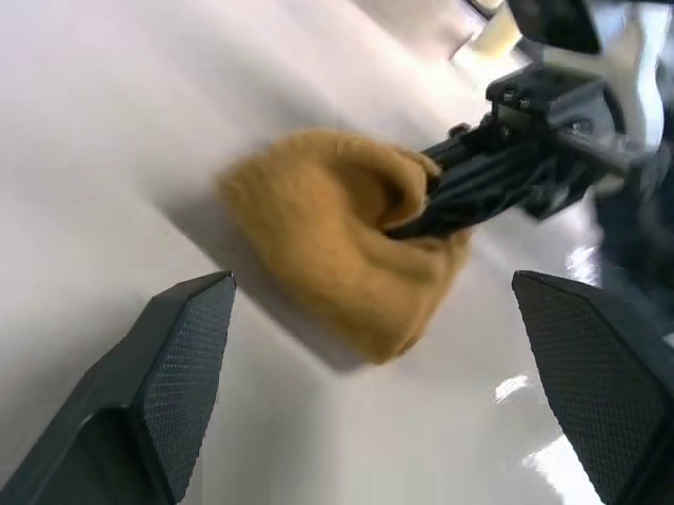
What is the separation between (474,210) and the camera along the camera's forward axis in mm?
160

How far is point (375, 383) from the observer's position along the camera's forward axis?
13.4 cm

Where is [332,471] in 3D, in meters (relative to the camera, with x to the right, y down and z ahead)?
(-0.002, 0.056, 0.108)

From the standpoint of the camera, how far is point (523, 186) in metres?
0.165

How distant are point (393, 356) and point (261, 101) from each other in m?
0.132

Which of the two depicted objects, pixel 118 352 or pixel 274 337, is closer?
pixel 118 352

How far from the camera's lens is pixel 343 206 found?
13.5 cm

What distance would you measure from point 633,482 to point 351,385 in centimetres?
7.9

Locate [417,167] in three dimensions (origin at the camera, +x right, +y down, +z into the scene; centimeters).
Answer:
(2.6, -2.9, 13.6)

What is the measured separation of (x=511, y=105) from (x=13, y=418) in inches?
7.35

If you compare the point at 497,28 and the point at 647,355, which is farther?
the point at 497,28

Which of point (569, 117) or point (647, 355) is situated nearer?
point (647, 355)

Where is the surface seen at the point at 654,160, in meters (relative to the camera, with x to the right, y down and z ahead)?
(0.124, -0.038, 0.163)

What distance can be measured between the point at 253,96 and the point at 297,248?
0.342 ft

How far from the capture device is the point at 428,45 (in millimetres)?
382

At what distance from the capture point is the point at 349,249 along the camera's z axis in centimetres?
13.2

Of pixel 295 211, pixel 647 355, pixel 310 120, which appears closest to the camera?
pixel 647 355

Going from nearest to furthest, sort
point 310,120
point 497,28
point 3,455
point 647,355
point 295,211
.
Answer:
1. point 647,355
2. point 3,455
3. point 295,211
4. point 310,120
5. point 497,28

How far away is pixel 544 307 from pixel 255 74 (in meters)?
0.176

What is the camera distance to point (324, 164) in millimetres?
126

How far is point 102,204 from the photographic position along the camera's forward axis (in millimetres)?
122

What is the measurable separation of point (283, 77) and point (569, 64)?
13.2 centimetres

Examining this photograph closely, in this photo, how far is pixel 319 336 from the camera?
0.439 feet
